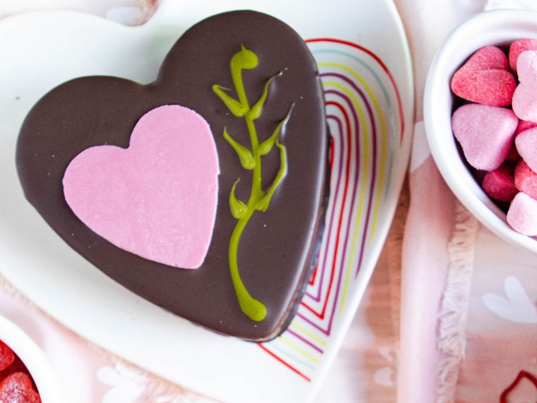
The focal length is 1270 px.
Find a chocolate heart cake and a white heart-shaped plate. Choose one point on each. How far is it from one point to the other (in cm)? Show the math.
Chocolate heart cake: pixel (192, 175), depth ~ 42.9 cm
White heart-shaped plate: pixel (138, 55), depth ~ 45.3 cm
Gap in the image plane ~ 5.2 cm
Depth gap = 45.3 - 42.9 = 2.4 cm
Total distance = sqrt(gap in the image plane**2 + depth gap**2) = sqrt(5.2**2 + 2.4**2) = 5.7 cm
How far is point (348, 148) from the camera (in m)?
0.458
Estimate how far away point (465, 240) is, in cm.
45.6
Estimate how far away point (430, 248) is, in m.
0.454
